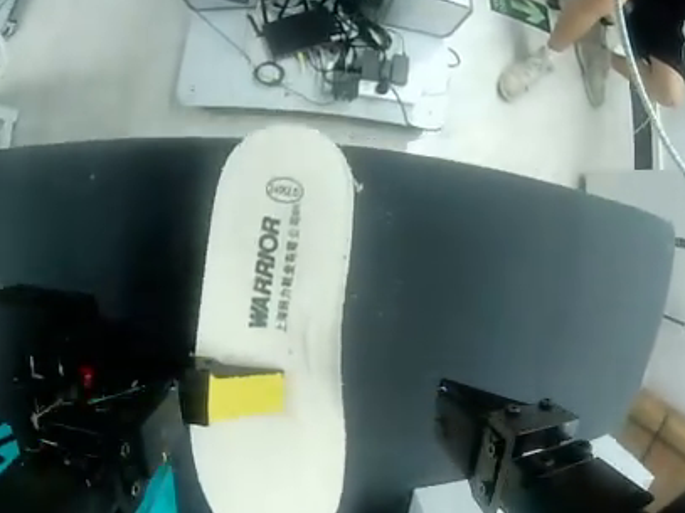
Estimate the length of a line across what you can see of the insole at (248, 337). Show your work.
Actual size: about 6.8 cm
Edge pixels: (197, 336), (338, 341)
Apparent size = sqrt((338 - 197)^2 + (341 - 336)^2) = 141 px
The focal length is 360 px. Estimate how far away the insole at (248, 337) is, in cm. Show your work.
Depth = focal length * actual size / apparent size = 360 * 6.8 / 141 = 17.4 cm
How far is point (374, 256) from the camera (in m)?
0.336
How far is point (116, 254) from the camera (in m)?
0.334
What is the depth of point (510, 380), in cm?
36.1
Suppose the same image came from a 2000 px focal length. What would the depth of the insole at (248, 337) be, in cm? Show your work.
Depth = focal length * actual size / apparent size = 2000 * 6.8 / 141 = 96.5 cm
